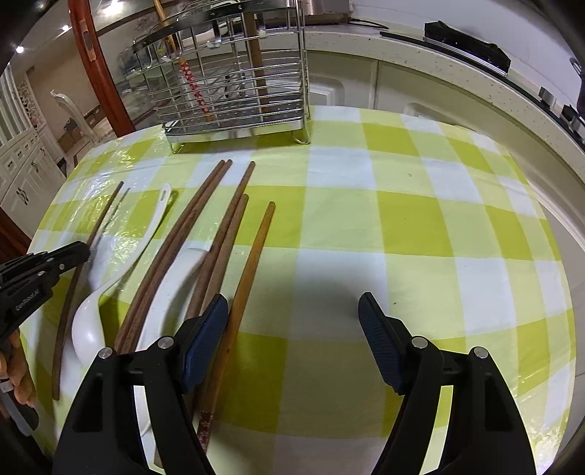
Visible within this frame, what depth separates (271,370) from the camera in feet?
0.35

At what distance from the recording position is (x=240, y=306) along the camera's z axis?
0.419ft

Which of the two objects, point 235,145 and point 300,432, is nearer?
point 300,432

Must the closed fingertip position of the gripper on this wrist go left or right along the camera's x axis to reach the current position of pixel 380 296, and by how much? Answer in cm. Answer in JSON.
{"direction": "right", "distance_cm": 5.0}

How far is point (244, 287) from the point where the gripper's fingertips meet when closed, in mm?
33

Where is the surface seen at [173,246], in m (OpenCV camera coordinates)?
(-0.089, 0.004, 0.150)

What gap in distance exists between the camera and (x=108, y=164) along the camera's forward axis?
0.823ft

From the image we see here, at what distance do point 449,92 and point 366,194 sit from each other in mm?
268

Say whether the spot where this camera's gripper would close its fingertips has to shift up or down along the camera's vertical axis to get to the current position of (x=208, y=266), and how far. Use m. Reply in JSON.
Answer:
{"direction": "up", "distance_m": 0.020}

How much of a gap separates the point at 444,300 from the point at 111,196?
33.7 cm

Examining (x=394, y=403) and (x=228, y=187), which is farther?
(x=228, y=187)

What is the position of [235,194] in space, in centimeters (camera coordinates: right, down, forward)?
(-4.8, -3.8, 17.5)

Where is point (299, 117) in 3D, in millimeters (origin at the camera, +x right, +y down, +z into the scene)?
(5, -109, 178)

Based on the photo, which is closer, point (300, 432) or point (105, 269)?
point (300, 432)

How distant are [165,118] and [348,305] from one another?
0.24 metres

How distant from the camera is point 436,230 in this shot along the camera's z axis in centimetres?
14.5

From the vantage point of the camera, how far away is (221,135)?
188mm

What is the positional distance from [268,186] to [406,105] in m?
0.31

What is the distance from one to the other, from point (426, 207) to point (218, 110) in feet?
0.65

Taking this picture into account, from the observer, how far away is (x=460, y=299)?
0.12m

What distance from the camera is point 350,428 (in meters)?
0.09

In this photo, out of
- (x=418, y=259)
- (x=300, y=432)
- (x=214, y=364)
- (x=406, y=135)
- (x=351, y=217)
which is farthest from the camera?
(x=406, y=135)

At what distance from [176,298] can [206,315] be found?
3.8 cm

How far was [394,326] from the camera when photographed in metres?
0.09

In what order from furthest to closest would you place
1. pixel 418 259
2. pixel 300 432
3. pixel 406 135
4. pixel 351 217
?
pixel 406 135
pixel 351 217
pixel 418 259
pixel 300 432

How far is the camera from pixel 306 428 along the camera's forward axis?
8.8cm

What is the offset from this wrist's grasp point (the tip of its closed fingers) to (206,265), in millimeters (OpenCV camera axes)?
(-59, -20, 13)
